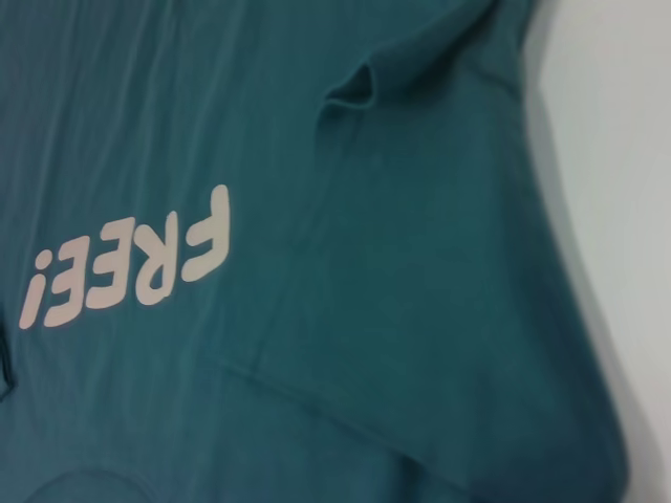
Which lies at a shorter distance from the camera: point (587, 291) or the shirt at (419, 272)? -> Point (587, 291), I think.
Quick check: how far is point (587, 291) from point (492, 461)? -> Close to 2.5 inches.
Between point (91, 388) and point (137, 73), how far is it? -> That's roughly 8.0 inches.
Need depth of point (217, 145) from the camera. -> 13.6 inches, roughly.
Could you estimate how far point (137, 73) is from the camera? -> Depth: 16.3 inches.
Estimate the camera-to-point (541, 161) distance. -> Maybe 9.2 inches.
